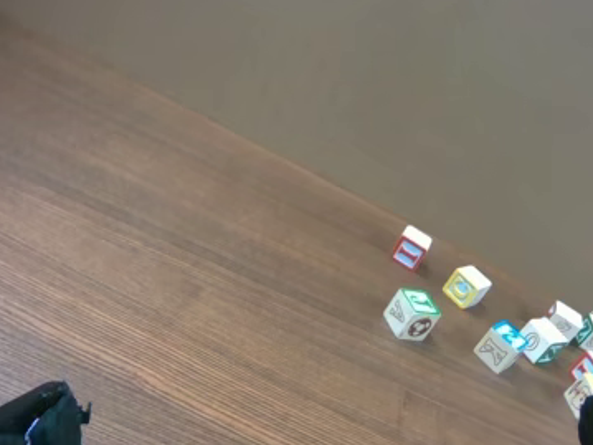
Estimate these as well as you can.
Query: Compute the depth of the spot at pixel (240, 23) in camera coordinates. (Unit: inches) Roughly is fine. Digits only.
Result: 23
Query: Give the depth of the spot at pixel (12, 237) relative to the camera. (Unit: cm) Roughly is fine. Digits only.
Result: 35
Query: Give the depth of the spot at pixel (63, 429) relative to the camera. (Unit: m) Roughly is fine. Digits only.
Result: 0.10
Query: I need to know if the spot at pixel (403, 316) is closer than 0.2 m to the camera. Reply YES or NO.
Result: NO
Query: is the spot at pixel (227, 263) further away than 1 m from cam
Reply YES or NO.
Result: NO
